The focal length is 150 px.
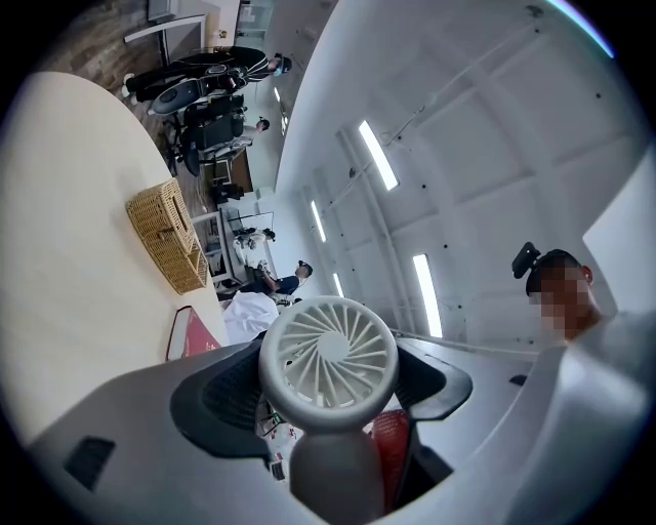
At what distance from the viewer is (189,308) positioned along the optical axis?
1.149 ft

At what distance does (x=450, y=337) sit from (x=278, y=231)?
5.417 metres

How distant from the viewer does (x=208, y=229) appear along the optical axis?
3198mm

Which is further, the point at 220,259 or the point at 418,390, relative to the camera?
the point at 220,259

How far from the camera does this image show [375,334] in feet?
0.314

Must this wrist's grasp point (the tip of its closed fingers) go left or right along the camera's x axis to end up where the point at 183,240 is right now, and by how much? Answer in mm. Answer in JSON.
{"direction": "left", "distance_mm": 373}

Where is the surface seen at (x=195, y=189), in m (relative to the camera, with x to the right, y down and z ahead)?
(-2.798, -1.637, 2.496)

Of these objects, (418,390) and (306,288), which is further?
(306,288)

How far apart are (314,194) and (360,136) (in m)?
2.508

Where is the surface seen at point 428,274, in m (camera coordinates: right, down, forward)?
(1.353, 0.108, 1.850)

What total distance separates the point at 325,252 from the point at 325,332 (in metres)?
5.242

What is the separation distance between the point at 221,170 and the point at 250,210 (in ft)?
5.394

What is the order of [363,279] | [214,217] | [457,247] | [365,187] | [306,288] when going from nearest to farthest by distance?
[214,217], [457,247], [365,187], [363,279], [306,288]

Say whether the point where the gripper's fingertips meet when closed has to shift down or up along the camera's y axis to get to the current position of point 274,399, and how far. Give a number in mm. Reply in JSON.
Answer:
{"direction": "down", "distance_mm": 19}

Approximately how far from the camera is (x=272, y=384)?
0.071 m

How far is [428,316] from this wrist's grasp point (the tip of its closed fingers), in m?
2.442

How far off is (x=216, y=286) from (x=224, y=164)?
4091mm

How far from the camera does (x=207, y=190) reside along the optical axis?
11.231ft

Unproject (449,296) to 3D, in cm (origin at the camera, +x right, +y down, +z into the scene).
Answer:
(220.2, 55.4, 235.1)

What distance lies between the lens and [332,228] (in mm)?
4679

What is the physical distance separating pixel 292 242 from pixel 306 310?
204.74 inches

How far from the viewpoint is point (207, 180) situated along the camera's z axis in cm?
351.5

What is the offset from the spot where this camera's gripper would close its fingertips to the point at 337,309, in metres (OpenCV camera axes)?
(-0.001, -0.025, -0.009)

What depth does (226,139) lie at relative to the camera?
5.384ft

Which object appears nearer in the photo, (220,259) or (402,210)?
(220,259)

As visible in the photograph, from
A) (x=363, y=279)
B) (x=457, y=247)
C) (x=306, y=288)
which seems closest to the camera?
(x=457, y=247)

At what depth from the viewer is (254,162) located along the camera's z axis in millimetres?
4345
